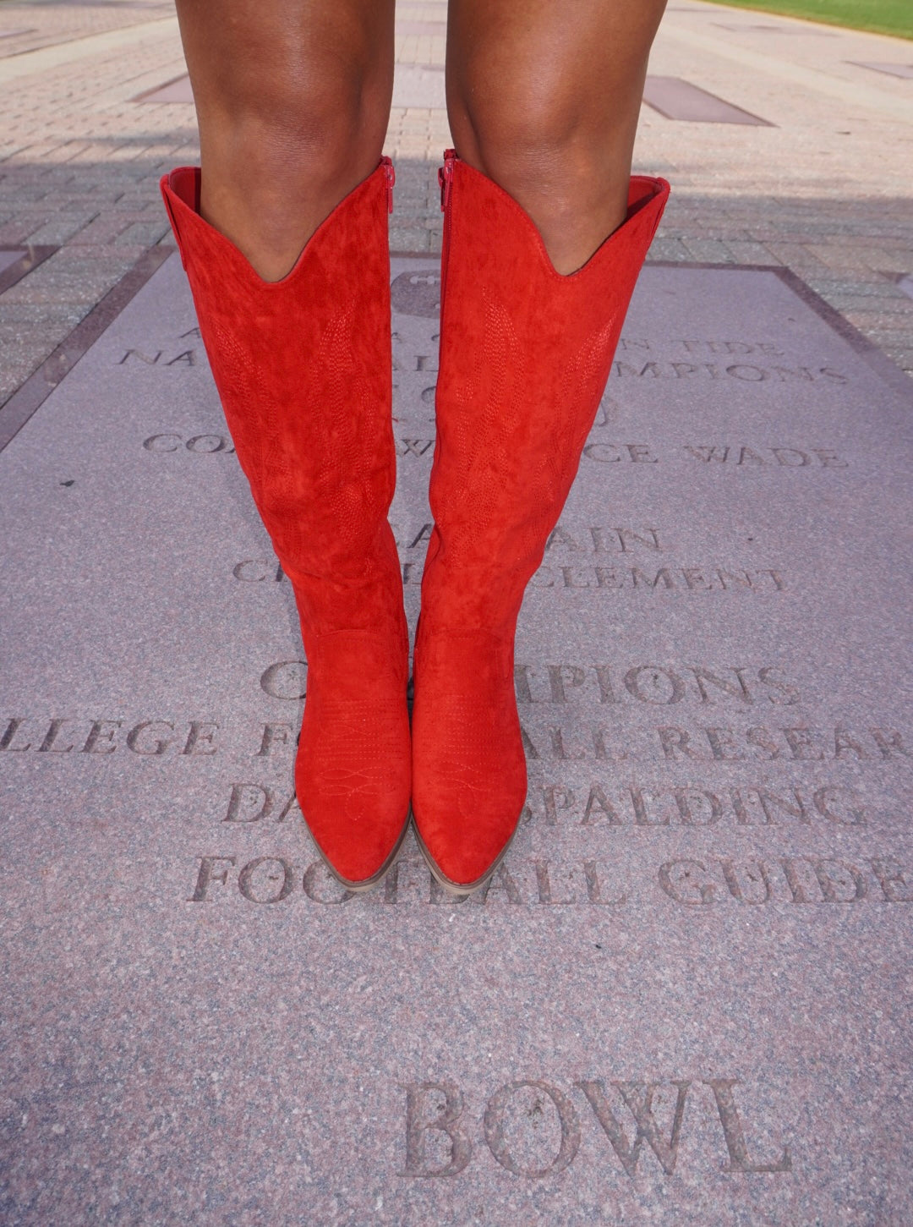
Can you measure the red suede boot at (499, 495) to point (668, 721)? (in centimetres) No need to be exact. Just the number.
26
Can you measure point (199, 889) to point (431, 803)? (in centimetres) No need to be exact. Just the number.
15
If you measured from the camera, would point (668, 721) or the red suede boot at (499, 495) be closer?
red suede boot at (499, 495)
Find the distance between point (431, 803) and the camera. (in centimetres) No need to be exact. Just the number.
88
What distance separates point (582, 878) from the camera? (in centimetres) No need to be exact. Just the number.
87
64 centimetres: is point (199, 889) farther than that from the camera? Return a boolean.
True
